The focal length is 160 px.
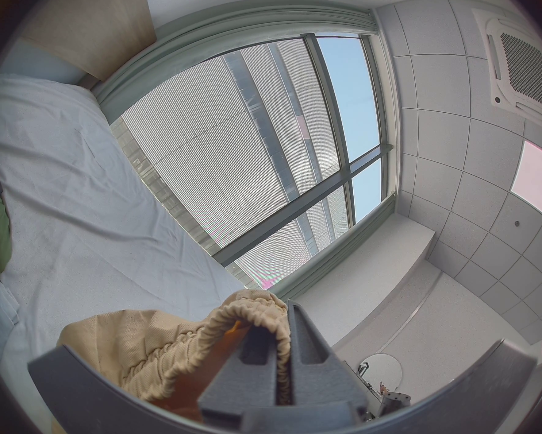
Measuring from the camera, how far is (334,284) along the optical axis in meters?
1.91

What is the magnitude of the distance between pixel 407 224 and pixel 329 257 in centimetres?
154.5

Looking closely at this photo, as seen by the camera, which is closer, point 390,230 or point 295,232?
point 295,232

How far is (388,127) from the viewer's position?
1.65 metres

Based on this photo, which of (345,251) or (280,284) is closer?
(280,284)

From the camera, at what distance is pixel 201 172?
1.11 meters

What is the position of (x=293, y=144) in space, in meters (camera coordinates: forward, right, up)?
(1.343, 0.193, 0.651)

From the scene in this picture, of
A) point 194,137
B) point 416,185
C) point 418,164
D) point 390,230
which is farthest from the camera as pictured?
point 390,230

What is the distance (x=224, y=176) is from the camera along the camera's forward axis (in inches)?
47.24

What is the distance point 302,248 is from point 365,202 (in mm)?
1241

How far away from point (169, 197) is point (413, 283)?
348.5 centimetres

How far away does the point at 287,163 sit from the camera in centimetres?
139.9

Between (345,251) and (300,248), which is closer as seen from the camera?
(300,248)

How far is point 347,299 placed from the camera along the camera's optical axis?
1707 millimetres

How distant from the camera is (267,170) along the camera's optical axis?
4.416 feet

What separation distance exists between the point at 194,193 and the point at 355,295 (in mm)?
2074

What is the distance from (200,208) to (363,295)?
205.1cm

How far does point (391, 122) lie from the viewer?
156.5 centimetres

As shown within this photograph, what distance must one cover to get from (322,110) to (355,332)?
2.65m

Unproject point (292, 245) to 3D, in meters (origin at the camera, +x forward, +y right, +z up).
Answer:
(1.749, 0.238, -0.317)

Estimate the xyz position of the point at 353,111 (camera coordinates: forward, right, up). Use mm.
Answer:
(1459, 916, 1195)

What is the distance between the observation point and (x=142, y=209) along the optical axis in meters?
0.66

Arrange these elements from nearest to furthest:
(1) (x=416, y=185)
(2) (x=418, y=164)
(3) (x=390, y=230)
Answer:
(2) (x=418, y=164) < (1) (x=416, y=185) < (3) (x=390, y=230)
